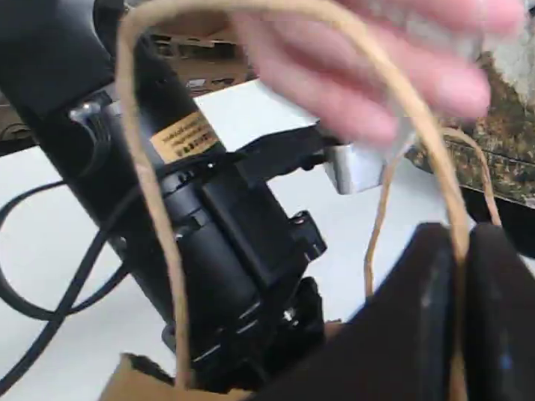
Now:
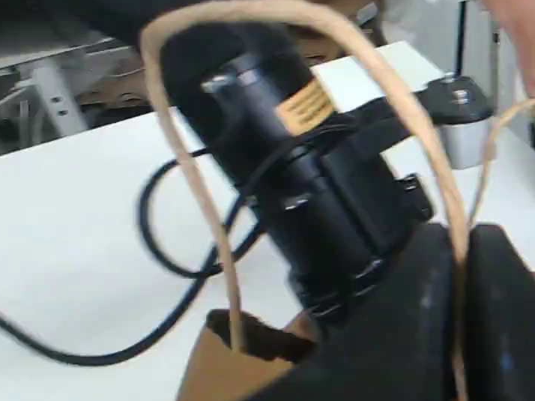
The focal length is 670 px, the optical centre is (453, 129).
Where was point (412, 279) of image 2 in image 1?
on the gripper
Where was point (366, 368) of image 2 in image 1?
on the gripper
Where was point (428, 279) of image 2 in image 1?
on the gripper
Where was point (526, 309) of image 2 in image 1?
on the gripper
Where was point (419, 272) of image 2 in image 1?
on the gripper
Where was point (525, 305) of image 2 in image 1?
on the gripper
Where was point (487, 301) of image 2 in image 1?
on the gripper
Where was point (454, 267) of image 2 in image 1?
on the gripper
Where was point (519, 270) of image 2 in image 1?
on the gripper
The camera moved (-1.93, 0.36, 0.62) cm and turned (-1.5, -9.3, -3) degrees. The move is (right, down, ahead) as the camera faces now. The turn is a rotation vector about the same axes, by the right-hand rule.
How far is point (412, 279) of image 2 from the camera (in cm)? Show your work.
Match in image 1: it moves with the camera, so can't triangulate
Depth by eye ~ 9.3 cm
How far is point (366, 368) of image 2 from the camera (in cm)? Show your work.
Match in image 1: it moves with the camera, so can't triangulate
Depth by eye ~ 7.0 cm
